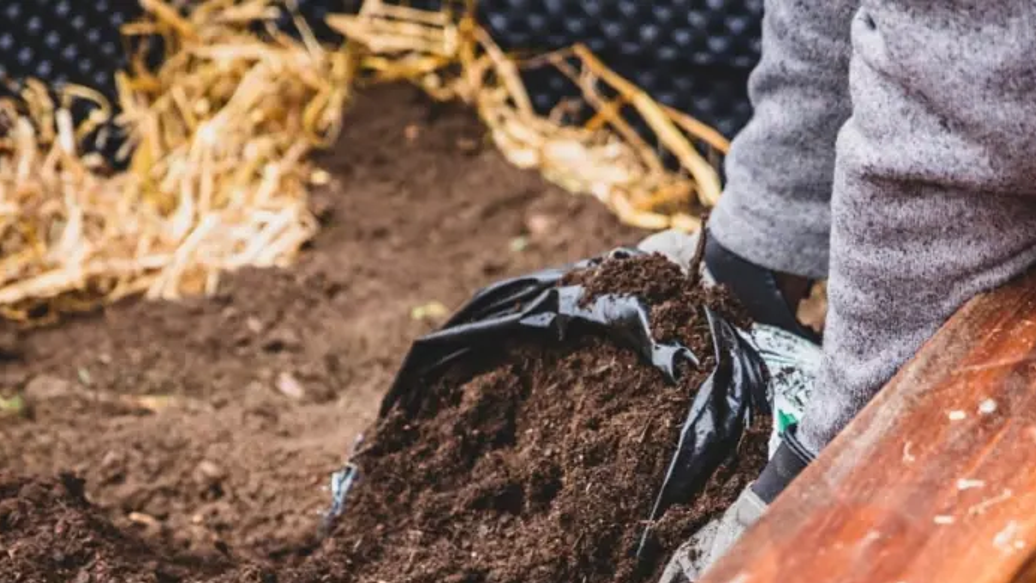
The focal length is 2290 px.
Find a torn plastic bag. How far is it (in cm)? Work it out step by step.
Location: (624, 328)
Opposite edges: (417, 341), (790, 392)
Span in the image = sqrt((790 - 417)^2 + (392 - 341)^2) = 376 px
Actual span ≈ 22.0 cm
Distance from the camera = focal length * actual span / span in the image = 2290 * 22.0 / 376 = 134.0 cm
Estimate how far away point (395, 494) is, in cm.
141.3
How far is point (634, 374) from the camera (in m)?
1.342
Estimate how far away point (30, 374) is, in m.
1.783
